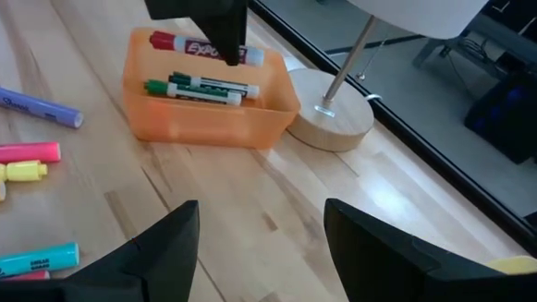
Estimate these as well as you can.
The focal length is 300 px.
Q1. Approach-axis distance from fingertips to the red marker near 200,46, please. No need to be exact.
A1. Roughly 22 cm.

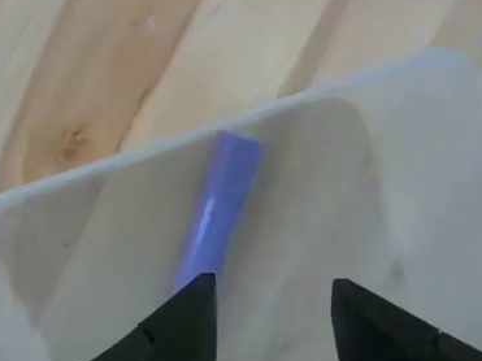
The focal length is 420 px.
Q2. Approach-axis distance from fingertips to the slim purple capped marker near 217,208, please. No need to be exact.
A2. Roughly 8 cm.

